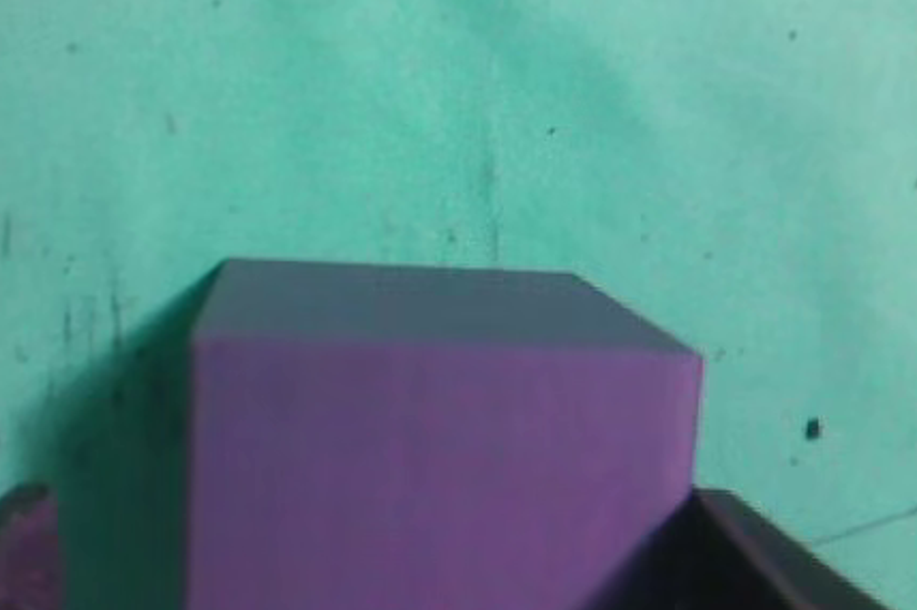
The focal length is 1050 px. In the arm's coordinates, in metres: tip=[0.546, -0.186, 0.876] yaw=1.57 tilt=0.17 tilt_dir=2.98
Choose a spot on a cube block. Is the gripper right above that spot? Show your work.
Cube block: pixel (436, 531)
Where the gripper would land: (361, 477)
Error right in the picture ≈ 0.008 m
Error up in the picture ≈ -0.003 m
Picture right, in the arm's axes = (cos(yaw), sin(yaw)) = (cos(1.57), sin(1.57)) = (0.001, 1.000)
Picture up, in the arm's axes = (-sin(yaw), cos(yaw)) = (-1.000, 0.001)
Move = error right · picture right + error up · picture up = 0.008 · (0.001, 1.000) + (-0.003) · (-1.000, 0.001) = (0.003, 0.008) m
Goal = tip + move = (0.546, -0.186) + (0.003, 0.008) = (0.549, -0.178) m
Distance to move = √(0.003² + 0.008²) = 0.009 m
Lined up (within 0.02 m)? 0.009 < 0.02, so yes
